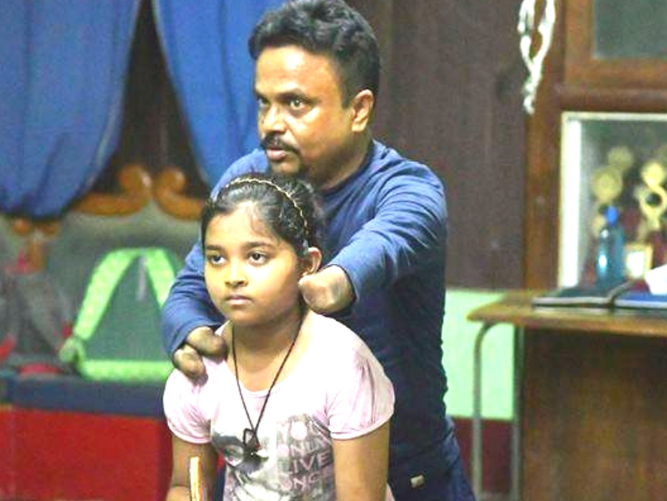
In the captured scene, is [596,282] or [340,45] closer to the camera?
[340,45]

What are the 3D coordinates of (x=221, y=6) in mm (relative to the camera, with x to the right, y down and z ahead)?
(-359, -777, 9201)

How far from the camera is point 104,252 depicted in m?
9.90

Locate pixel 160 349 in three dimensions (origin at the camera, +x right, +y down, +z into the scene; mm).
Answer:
(-570, 327, 9494)

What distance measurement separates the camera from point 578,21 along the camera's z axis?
9004mm

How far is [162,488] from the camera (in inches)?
367

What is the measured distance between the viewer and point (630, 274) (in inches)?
357

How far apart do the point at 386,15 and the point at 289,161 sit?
200 inches

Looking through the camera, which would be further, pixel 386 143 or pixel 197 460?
pixel 386 143

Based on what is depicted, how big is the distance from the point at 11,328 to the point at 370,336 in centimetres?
559

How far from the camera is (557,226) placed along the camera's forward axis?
9.16 metres

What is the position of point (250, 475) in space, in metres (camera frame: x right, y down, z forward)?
(-0.12, 0.32, 4.04)

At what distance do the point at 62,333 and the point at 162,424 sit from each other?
0.81 meters

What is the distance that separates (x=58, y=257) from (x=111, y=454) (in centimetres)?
96

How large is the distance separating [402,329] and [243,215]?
1.65 feet

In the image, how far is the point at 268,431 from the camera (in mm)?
3984

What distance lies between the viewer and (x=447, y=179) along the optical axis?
9.39 metres

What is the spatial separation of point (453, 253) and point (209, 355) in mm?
5322

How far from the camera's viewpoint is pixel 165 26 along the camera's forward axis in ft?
30.7

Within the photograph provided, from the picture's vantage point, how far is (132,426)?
922cm

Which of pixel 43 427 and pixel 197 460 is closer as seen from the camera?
pixel 197 460
